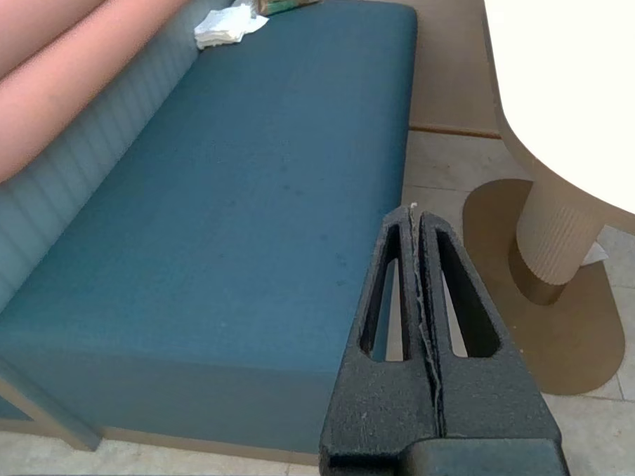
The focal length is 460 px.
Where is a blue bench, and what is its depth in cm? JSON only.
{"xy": [236, 194], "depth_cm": 74.8}
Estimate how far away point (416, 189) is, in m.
1.429
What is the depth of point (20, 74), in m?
0.539
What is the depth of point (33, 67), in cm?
55.4
